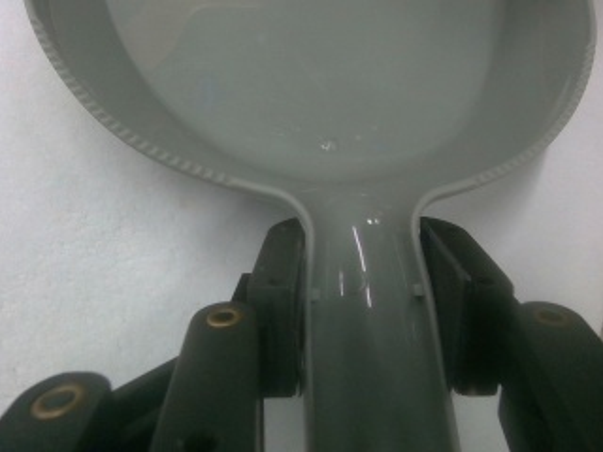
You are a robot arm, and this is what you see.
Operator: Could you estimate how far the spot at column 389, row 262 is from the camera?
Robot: 3.4 inches from the camera.
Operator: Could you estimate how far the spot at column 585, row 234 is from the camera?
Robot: 6.2 inches from the camera.
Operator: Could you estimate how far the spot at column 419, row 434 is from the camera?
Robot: 2.8 inches from the camera.
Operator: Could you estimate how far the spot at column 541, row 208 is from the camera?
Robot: 6.2 inches from the camera.
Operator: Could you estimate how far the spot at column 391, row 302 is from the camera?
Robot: 3.2 inches from the camera.
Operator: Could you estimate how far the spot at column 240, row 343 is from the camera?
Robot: 2.5 inches from the camera.
